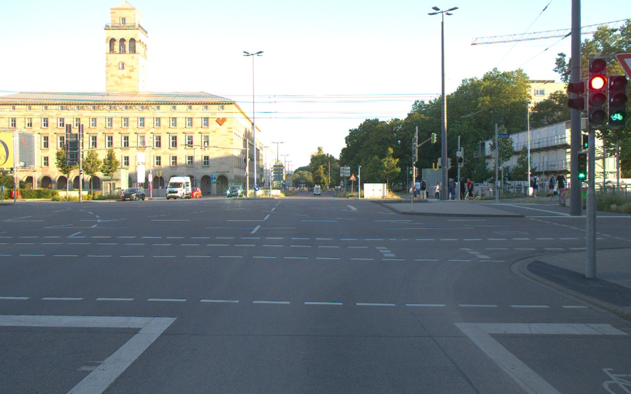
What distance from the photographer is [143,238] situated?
16129 millimetres

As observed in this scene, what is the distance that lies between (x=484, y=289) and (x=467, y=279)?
98 centimetres

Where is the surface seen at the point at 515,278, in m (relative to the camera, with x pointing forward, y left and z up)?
(10.03, -3.48, -1.35)

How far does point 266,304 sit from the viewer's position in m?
7.63

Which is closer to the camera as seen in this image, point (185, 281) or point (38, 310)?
point (38, 310)

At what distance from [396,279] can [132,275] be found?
14.5ft

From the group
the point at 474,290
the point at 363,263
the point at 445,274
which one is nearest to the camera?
the point at 474,290

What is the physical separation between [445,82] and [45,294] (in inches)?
1647

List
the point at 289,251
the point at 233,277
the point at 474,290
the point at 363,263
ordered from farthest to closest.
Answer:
the point at 289,251 > the point at 363,263 > the point at 233,277 > the point at 474,290

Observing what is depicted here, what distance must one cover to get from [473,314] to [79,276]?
632cm

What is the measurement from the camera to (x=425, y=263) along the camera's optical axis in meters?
11.6

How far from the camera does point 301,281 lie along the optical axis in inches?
368

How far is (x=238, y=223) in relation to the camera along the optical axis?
21.5m

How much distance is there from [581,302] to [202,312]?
517cm

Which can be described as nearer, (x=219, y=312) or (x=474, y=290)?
(x=219, y=312)

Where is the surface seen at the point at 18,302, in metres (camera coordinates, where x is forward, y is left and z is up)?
(7.56, 3.87, -1.31)

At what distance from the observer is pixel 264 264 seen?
11.2 meters

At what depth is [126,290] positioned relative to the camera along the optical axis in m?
8.31

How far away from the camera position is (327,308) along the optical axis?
7528 mm

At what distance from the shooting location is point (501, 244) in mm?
15132

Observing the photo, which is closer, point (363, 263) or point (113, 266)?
point (113, 266)

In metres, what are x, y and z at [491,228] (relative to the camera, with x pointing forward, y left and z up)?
(18.97, -5.80, -1.00)

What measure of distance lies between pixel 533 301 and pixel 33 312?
6.48 meters
